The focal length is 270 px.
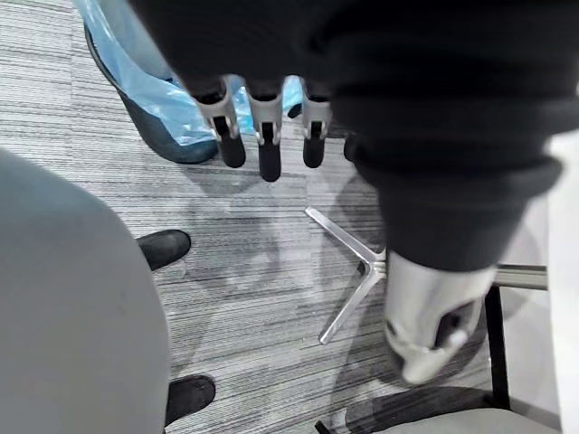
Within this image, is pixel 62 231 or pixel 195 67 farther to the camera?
pixel 62 231

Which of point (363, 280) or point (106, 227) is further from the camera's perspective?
point (363, 280)

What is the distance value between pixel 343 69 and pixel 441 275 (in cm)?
4.7

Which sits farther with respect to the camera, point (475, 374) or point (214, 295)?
point (475, 374)

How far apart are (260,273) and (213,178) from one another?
0.232 m

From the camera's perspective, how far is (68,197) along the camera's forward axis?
0.162 metres

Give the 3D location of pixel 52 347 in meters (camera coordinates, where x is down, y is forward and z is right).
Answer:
(0.054, 0.119, -0.109)

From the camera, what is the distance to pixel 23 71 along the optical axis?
46.5cm

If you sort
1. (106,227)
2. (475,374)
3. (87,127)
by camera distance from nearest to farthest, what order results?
(106,227)
(87,127)
(475,374)

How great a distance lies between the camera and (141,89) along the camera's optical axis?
10.71 inches

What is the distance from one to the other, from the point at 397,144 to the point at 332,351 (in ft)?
2.302

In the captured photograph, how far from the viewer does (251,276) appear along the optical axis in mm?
603

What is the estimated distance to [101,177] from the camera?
49.8 cm

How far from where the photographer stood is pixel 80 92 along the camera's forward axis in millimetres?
498

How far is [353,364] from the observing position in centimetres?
69.1

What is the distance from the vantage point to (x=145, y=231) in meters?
0.520

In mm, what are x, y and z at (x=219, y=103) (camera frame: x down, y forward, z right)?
(-55, 124, -36)

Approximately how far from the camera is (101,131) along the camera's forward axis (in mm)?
505

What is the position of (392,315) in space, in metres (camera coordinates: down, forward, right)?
(0.023, 0.071, 0.024)

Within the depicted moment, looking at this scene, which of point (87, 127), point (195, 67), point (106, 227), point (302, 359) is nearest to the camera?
point (195, 67)

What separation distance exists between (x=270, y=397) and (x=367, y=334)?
0.937 feet

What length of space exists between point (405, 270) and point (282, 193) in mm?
600

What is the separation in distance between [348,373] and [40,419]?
2.251ft
